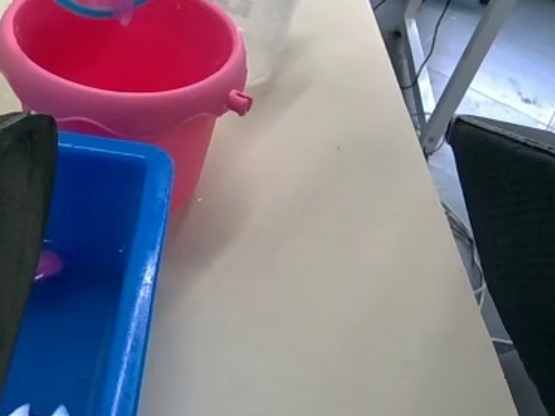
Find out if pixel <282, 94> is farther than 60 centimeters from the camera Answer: no
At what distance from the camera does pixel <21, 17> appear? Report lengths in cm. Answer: roughly 24.5 centimeters
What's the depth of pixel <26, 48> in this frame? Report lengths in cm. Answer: roughly 25.2 centimeters
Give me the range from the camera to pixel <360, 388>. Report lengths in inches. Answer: roughly 10.1 inches
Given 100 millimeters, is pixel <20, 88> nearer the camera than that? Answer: no
